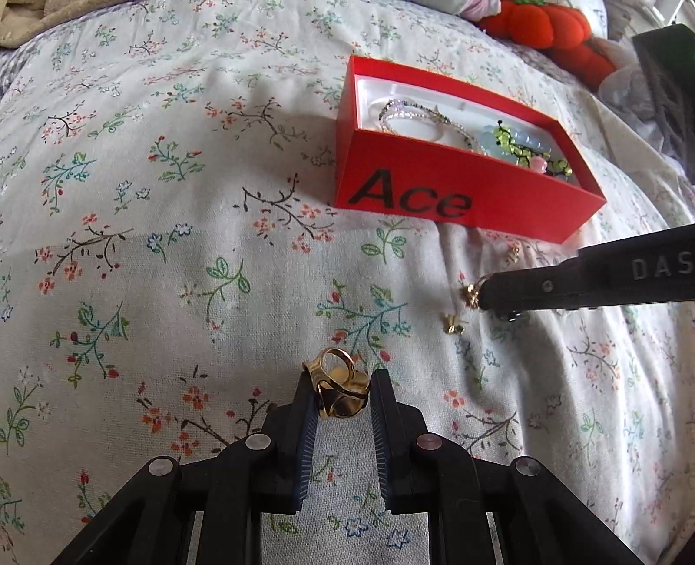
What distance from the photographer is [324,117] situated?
21.3 centimetres

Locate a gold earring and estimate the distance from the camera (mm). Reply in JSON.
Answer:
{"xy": [453, 324], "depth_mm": 162}

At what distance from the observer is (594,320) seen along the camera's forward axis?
0.180 metres

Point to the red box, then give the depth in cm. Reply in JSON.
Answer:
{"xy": [460, 191], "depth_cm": 16.7}

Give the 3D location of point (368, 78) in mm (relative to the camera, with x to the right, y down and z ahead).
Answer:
(14, -144, 181)

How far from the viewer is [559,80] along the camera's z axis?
17.83 inches

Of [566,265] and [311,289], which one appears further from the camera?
[311,289]

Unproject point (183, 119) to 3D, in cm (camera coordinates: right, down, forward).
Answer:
(-11.6, -12.2, 18.0)

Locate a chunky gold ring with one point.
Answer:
(336, 384)

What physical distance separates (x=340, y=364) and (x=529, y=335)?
0.113 m

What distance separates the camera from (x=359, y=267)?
0.527ft

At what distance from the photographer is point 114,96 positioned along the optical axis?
17.9 centimetres

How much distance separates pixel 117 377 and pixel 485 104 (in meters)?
0.282

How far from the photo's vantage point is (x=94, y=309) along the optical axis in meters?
0.112

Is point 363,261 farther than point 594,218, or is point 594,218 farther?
point 594,218

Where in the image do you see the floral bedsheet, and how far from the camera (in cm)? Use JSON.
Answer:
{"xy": [173, 260], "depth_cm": 13.4}

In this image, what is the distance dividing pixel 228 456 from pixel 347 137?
14.6cm

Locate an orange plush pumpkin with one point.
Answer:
[552, 31]

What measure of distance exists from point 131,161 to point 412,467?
0.215 metres

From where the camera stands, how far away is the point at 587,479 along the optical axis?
0.382 ft

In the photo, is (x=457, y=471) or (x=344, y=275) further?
(x=344, y=275)

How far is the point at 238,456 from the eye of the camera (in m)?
0.071
